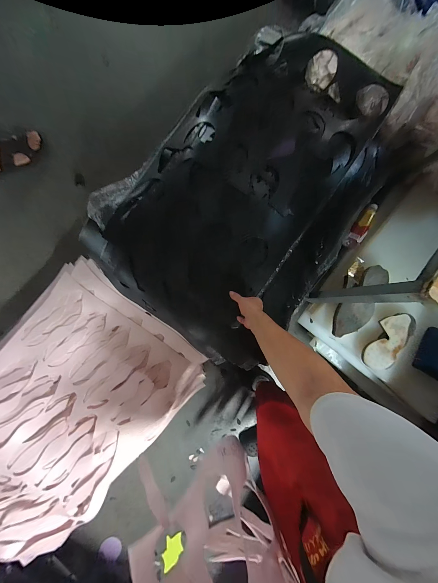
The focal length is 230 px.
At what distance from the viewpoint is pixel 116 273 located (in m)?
0.679

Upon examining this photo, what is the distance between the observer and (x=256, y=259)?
0.664m

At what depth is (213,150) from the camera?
659mm

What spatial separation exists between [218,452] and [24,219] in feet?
3.828

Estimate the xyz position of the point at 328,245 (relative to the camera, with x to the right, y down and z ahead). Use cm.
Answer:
(34.7, -14.7, 71.4)

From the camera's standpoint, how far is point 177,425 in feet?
3.293

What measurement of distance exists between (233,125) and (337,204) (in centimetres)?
39.7

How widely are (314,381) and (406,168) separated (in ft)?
2.975

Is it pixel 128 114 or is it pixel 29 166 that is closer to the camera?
pixel 29 166

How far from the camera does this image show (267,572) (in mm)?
414

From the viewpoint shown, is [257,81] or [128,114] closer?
[257,81]

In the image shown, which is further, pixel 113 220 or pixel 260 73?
pixel 260 73

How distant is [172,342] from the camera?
820 mm

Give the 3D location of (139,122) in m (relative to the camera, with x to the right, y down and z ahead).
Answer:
(-0.379, -0.804, 1.071)

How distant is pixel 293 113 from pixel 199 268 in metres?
0.544

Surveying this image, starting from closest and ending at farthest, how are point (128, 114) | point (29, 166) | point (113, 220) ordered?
point (113, 220) → point (29, 166) → point (128, 114)

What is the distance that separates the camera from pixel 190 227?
2.018 feet

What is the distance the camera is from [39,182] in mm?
967

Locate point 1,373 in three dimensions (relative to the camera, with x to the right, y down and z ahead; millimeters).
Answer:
(-730, 276, 757)

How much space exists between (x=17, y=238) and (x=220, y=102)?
95.4cm

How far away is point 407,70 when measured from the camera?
638 mm

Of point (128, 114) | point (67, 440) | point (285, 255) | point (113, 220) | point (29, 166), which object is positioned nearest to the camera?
point (113, 220)

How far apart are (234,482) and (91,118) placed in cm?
146.2
